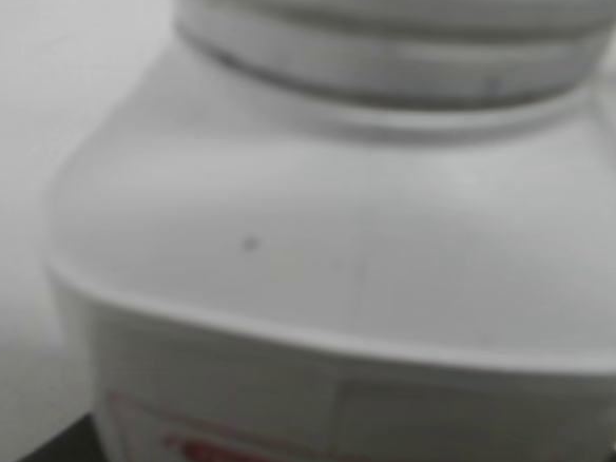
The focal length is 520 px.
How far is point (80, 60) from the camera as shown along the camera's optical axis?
0.266m

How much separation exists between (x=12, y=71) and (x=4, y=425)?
18.5 cm

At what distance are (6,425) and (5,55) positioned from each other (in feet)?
0.649

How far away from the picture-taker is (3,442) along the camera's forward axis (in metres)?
0.133

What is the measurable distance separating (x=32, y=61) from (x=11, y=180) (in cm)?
9.1

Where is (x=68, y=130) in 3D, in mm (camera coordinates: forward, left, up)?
(227, 105, 44)

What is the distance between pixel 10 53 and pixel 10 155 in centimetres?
8.2

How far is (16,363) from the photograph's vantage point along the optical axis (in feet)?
0.486

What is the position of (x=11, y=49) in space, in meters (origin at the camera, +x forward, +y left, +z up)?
(0.261, 0.150, 0.092)

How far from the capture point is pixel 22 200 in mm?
193

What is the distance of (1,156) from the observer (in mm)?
209

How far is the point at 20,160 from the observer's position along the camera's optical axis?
0.685ft

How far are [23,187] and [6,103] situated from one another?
6.1 cm

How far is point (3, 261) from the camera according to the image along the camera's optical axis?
17.2 cm

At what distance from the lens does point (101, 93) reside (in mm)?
250

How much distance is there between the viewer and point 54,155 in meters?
0.214

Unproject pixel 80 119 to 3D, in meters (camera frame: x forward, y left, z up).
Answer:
(0.234, 0.102, 0.050)
